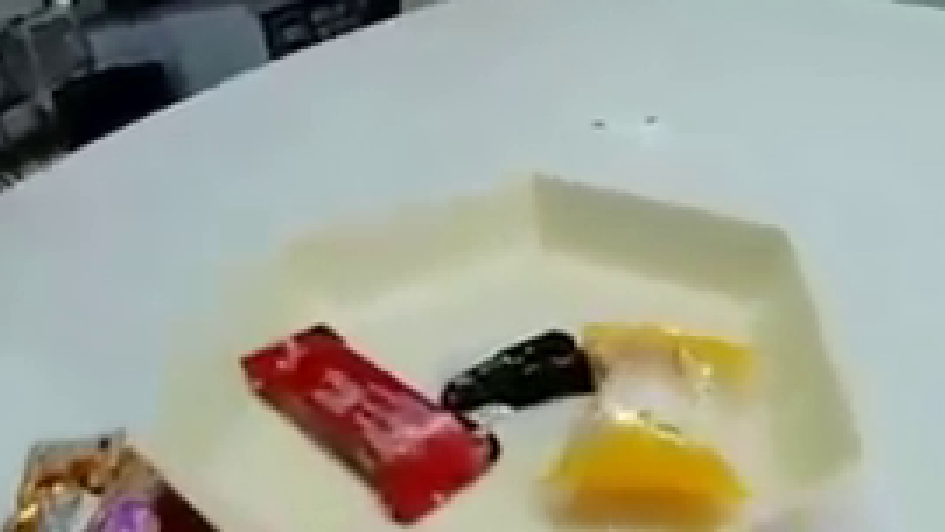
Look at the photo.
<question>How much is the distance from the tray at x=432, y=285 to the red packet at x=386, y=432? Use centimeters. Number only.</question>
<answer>10.4</answer>
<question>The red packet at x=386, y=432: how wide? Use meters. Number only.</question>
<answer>0.030</answer>
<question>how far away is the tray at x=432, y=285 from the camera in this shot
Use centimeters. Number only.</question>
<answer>30.2</answer>
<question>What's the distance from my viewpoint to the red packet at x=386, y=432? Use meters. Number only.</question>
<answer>0.208</answer>
